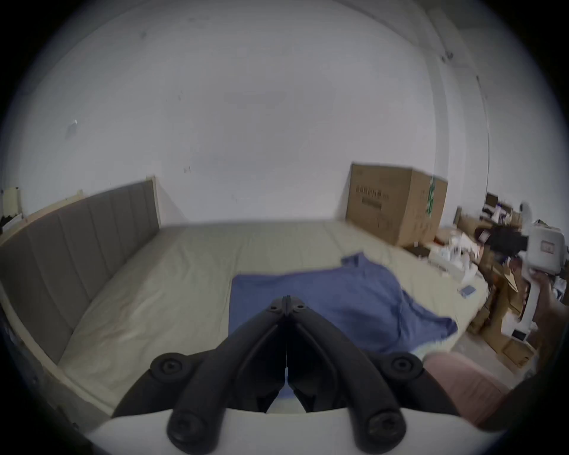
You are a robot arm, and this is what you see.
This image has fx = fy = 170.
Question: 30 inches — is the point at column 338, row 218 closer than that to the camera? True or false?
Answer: False.

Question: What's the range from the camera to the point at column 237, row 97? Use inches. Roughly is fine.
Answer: 35 inches.

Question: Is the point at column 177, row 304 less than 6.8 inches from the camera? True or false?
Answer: False.

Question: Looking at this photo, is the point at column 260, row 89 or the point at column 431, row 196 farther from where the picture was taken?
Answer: The point at column 260, row 89.

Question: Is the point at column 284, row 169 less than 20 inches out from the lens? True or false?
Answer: False.

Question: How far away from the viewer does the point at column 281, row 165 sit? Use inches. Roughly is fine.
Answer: 44 inches.

